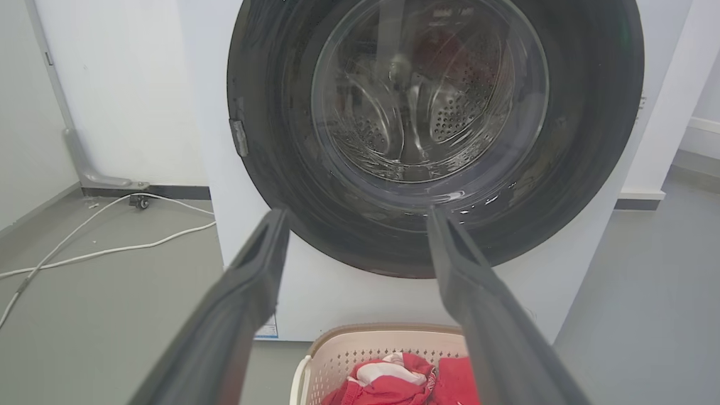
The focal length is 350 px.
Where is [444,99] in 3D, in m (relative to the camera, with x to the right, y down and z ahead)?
(0.120, -0.148, 0.486)

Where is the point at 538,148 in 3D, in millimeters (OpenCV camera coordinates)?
(237, -72, 450)

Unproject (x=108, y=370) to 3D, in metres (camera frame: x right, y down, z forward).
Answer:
(-0.470, 0.315, 0.660)

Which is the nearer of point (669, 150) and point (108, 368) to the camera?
point (108, 368)

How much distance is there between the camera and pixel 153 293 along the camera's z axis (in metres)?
0.84

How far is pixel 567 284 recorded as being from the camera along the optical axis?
0.59 metres

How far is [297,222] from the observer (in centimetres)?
49.6

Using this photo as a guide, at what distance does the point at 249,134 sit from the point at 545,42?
37.1 centimetres

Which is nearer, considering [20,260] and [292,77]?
[292,77]

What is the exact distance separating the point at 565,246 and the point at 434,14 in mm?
408

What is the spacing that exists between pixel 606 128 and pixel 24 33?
1.36 meters

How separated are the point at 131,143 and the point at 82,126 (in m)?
0.15

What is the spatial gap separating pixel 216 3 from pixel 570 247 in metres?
0.61

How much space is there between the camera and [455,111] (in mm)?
494

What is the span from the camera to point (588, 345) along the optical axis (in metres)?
0.71

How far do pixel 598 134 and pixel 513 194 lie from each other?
0.13m

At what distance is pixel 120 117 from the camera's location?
1079 millimetres

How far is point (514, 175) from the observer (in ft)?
1.56

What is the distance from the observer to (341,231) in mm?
504

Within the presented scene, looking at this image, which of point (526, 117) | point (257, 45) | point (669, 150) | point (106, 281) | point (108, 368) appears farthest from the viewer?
point (669, 150)

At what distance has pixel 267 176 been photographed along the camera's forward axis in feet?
1.53

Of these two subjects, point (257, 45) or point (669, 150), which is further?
point (669, 150)

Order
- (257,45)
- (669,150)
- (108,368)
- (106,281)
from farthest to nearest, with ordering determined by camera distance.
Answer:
(669,150) > (106,281) > (108,368) > (257,45)
